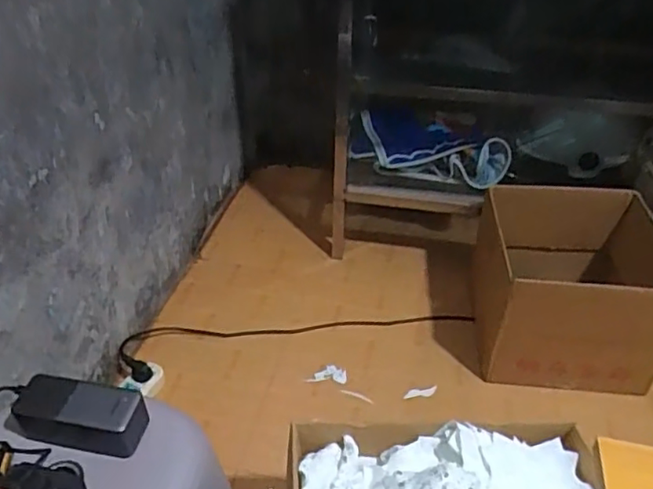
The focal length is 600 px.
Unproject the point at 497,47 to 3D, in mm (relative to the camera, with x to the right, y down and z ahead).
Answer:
(379, -440, 1352)

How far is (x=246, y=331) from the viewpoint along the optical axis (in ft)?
3.71

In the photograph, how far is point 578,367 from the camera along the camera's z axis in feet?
3.27

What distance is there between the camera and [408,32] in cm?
122.8

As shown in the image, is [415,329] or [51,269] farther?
[415,329]

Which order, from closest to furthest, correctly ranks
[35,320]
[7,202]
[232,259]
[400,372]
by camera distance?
[7,202] < [35,320] < [400,372] < [232,259]

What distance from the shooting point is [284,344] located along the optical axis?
111.7 cm

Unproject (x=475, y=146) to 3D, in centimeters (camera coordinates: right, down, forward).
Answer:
(28.8, -19.1, 117.4)

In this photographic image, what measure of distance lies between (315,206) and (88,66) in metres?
0.67

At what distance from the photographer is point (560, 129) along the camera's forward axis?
1.17 metres

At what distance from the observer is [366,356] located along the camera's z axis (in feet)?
3.58

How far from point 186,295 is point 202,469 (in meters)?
0.59

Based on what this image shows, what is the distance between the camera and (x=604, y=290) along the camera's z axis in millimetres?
892

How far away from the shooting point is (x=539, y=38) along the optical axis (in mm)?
1327

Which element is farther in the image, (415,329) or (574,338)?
(415,329)

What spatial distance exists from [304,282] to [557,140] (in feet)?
1.87

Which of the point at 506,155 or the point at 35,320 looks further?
the point at 506,155

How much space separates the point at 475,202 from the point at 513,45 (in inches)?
17.24

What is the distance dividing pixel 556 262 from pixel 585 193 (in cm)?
16.4

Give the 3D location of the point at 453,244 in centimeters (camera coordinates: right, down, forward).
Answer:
(27.6, -0.1, 132.0)

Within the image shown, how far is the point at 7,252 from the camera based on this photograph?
74.2 centimetres

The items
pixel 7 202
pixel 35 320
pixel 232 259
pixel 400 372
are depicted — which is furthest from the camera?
pixel 232 259

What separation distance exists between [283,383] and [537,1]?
0.92 m
